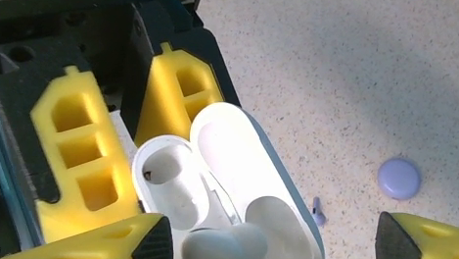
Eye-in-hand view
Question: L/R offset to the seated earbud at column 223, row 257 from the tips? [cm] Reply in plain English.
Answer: Probably 1.3cm left.

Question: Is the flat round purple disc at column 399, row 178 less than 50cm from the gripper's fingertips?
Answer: yes

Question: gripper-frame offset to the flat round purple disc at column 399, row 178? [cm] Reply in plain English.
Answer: Move 15.0cm right, 21.8cm down and 28.7cm forward.

